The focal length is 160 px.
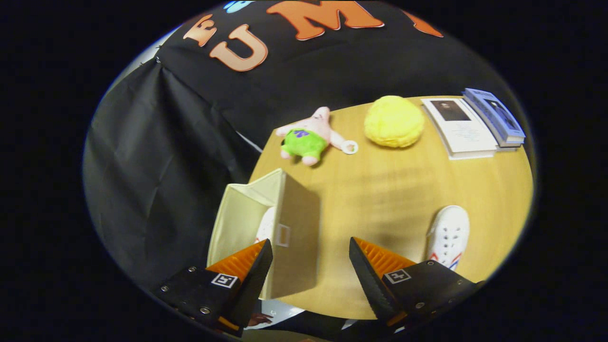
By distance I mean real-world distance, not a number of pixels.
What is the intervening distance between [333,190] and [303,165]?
0.17m

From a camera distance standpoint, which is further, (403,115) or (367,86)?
(367,86)

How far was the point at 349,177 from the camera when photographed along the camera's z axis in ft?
1.46

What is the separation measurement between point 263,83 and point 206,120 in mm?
493

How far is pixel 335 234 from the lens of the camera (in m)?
0.39

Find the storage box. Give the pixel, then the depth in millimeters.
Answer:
[299, 235], 307 millimeters

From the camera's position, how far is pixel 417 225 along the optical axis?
280 millimetres

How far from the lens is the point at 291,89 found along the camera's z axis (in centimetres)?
69.3

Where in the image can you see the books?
(475, 123)

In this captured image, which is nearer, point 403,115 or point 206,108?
point 403,115

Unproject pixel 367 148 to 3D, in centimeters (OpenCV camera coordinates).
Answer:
(18.5, -10.3, 45.3)

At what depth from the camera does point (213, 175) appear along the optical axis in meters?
0.90

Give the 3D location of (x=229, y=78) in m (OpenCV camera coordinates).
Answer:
(-0.459, -0.664, 0.642)

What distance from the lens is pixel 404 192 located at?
0.33 meters

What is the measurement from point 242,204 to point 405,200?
1.422ft

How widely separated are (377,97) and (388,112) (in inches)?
14.36

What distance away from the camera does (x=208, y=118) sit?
837 mm

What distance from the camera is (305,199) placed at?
14.60 inches

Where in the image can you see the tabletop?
[380,190]

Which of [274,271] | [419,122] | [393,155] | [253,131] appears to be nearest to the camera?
[274,271]
